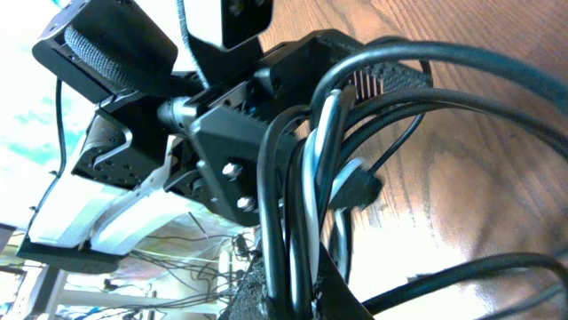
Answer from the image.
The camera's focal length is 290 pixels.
Pick the farther one: the point at x=231, y=178 or the point at x=160, y=205.
1) the point at x=231, y=178 2) the point at x=160, y=205
Answer: 2
Give me the depth of the point at x=277, y=268.
1) 28 millimeters 2) 44 millimeters 3) 69 millimeters
Answer: 3
Which is closer to the camera if you compare the point at x=302, y=296 and the point at x=541, y=157?
1) the point at x=541, y=157 2) the point at x=302, y=296
Answer: 2
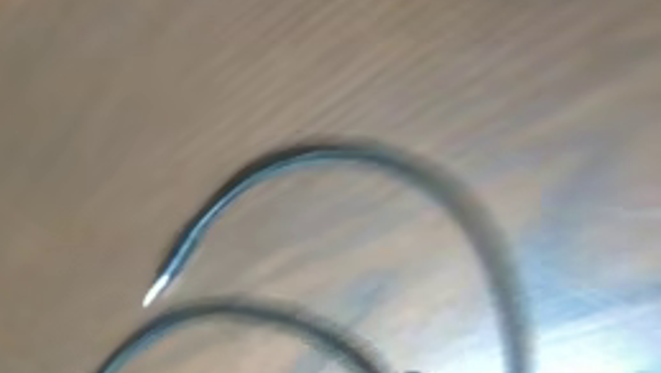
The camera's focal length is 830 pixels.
Give me the depth of the point at x=338, y=152.
1) 654 millimeters 2) 303 millimeters 3) 1412 millimeters
Answer: 2
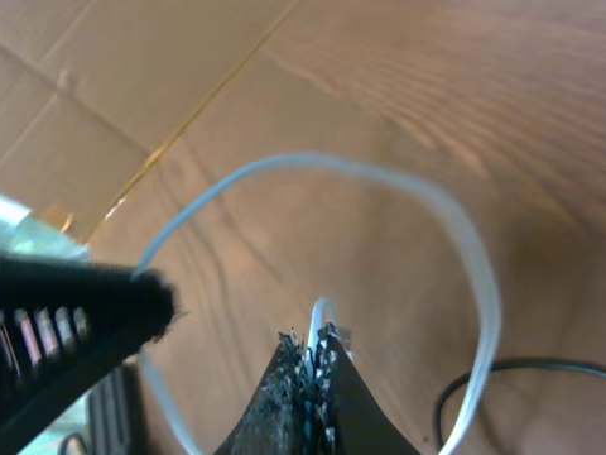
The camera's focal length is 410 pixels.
Give me the depth of the point at x=164, y=343.
1) 100 millimeters 2) 47 millimeters 3) 445 millimeters 4) 211 millimeters
Answer: 3
